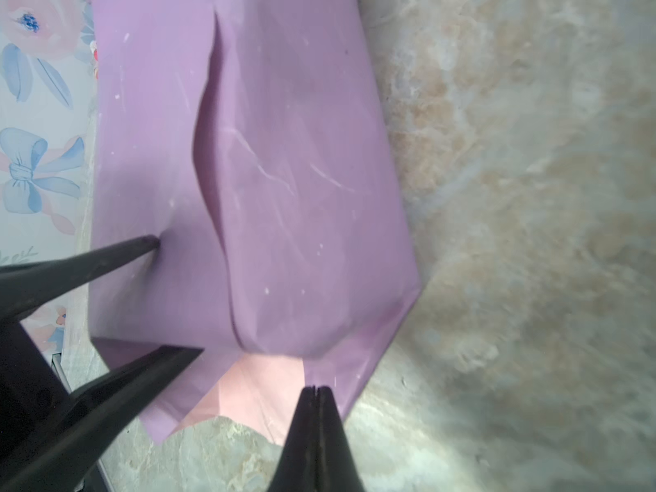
Find the depth of the surface at <341, 306>. In inches, please. No need to be exact. -> Looks like 3 inches.
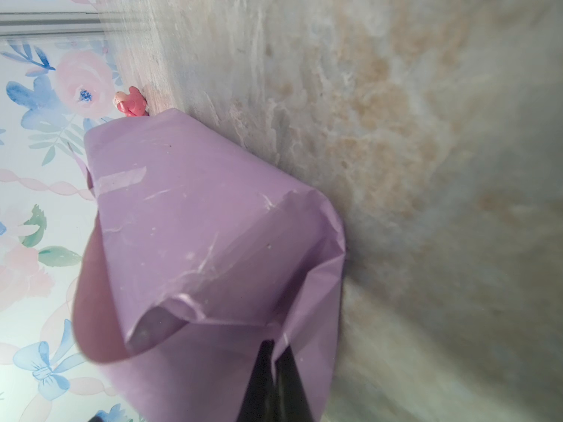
Find the depth of the surface at <6, 315>. In inches, please. No need to be exact. -> Looks like 21 inches.
